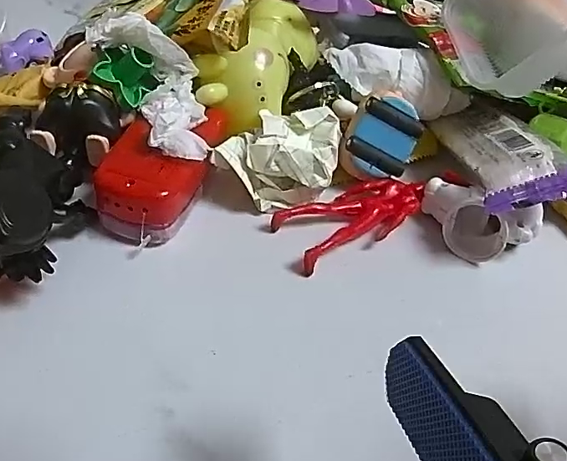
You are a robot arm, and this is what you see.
Input: Less than 13 cm from the camera: is that where the spot at pixel (x=305, y=250) is?
[A] No
[B] Yes
Output: A
Input: how far away is the spot at pixel (x=229, y=261) from the camera in this shot
[A] 10.6 cm
[B] 88.3 cm
[C] 21.4 cm
[D] 43.5 cm
Output: C
Input: Distance from the spot at pixel (x=410, y=361) to the spot at pixel (x=243, y=365)?
[A] 4.9 cm
[B] 8.4 cm
Output: B
Input: What's the range from the camera to the spot at pixel (x=243, y=365)?
[A] 33.9 cm
[B] 9.6 cm
[C] 18.0 cm
Output: C
Input: Is the spot at pixel (x=410, y=361) more in the foreground than the spot at pixel (x=101, y=335)?
[A] No
[B] Yes
Output: B
